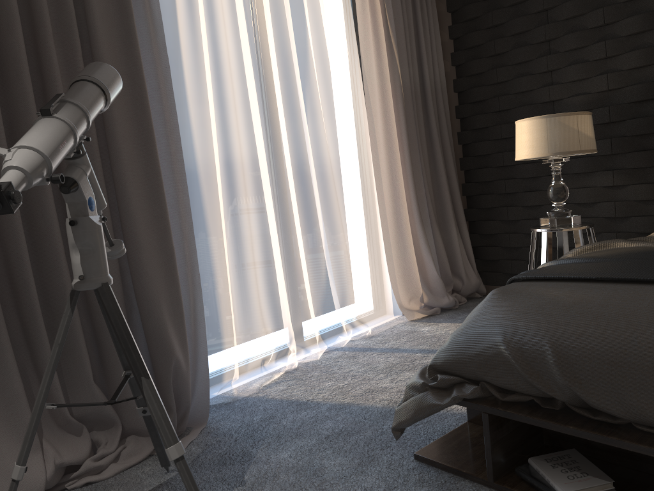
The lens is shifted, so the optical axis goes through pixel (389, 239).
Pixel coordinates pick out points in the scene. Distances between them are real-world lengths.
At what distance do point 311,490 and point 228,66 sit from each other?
77.7 inches

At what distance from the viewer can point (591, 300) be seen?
1.59 meters

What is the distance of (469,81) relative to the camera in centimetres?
423

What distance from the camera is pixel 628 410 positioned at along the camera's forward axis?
4.61ft

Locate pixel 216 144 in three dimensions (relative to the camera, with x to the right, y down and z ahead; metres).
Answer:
(-0.82, -0.45, 2.66)

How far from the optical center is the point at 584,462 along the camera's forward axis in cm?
164

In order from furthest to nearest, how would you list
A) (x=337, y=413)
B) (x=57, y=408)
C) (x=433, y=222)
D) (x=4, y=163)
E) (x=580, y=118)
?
(x=433, y=222) > (x=580, y=118) > (x=337, y=413) > (x=57, y=408) > (x=4, y=163)

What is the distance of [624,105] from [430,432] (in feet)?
7.93

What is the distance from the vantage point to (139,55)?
2270 mm

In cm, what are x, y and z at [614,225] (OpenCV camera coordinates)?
(146, -9, 362)

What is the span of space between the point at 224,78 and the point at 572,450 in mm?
2219

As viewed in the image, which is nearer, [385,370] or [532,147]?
[385,370]

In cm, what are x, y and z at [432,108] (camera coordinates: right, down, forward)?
(32, -97, 414)

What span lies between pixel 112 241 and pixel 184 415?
92 cm

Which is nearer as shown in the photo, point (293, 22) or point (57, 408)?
point (57, 408)

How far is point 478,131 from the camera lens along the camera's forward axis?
425 cm

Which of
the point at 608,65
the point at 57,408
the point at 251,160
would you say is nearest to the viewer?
the point at 57,408

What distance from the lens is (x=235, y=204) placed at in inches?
110

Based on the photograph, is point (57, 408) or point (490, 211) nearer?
point (57, 408)

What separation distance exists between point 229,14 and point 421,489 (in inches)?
92.0

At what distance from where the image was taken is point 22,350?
197 centimetres

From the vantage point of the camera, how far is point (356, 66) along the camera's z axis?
11.9ft

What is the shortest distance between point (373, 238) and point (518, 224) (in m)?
1.12
